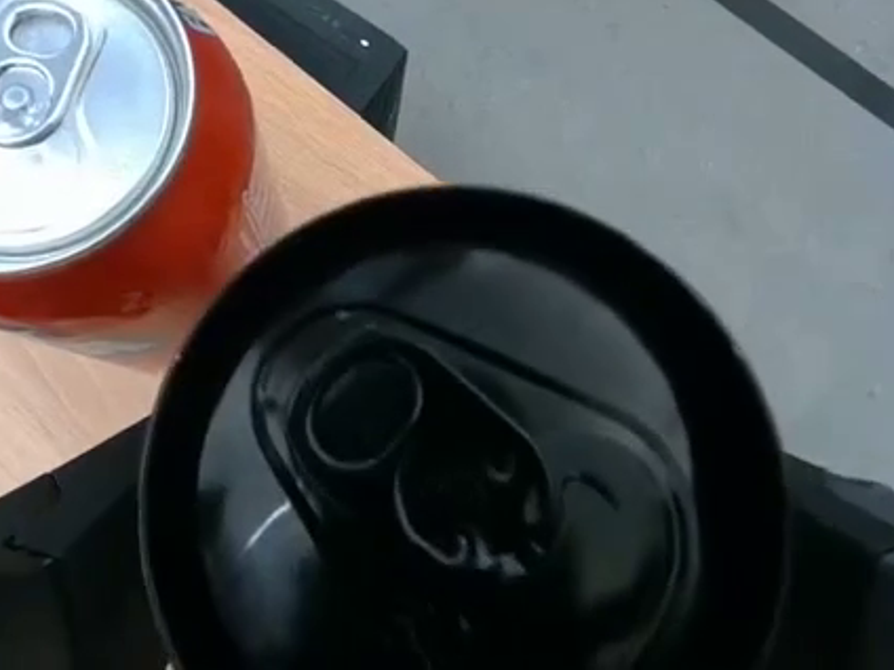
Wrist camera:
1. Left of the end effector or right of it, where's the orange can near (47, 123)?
left
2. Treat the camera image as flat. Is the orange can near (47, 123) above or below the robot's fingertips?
above
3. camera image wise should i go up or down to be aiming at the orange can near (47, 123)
up
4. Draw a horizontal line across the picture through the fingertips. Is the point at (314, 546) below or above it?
below
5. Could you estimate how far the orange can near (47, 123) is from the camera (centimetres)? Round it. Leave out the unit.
10
